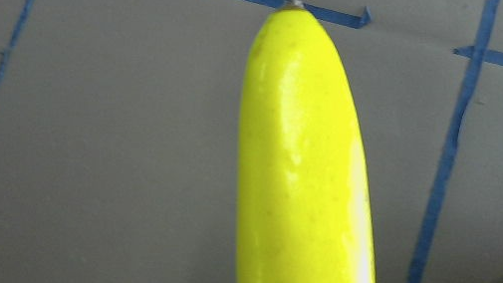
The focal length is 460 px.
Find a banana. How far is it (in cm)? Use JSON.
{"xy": [304, 224], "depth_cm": 11.3}
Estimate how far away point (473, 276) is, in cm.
33.0
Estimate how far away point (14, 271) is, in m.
0.397
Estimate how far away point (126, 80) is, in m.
0.407
